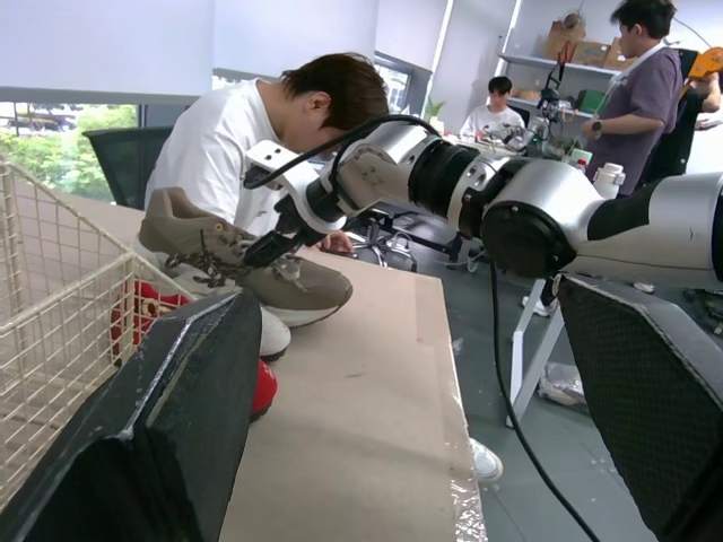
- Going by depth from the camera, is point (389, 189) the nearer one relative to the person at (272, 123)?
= yes
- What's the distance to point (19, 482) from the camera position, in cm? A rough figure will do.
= 25
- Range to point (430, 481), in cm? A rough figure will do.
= 33
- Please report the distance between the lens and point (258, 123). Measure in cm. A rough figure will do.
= 91
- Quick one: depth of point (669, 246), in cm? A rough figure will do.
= 25
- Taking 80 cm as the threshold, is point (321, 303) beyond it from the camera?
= no
